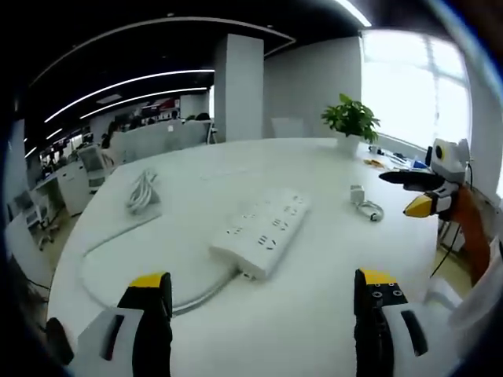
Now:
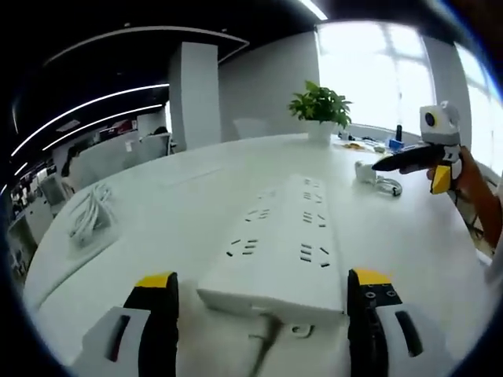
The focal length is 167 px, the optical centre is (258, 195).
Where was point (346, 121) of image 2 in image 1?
[374, 137]
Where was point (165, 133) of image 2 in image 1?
[207, 119]
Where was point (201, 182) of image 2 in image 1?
[228, 181]
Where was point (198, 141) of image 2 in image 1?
[238, 132]
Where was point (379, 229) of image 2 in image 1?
[333, 243]
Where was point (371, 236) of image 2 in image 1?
[323, 245]
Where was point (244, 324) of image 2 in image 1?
[225, 266]
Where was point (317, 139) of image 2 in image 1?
[343, 150]
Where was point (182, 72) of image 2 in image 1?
[227, 62]
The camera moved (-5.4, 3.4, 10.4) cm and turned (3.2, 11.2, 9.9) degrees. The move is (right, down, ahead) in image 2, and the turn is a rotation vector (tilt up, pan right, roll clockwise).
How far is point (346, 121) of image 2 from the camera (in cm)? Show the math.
Match in image 1: (374, 137)
Lens distortion: too large to triangulate
Estimated depth ≈ 79.4 cm
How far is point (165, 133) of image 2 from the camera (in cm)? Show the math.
Match in image 1: (207, 119)
Lens distortion: too large to triangulate
Estimated depth ≈ 169.5 cm
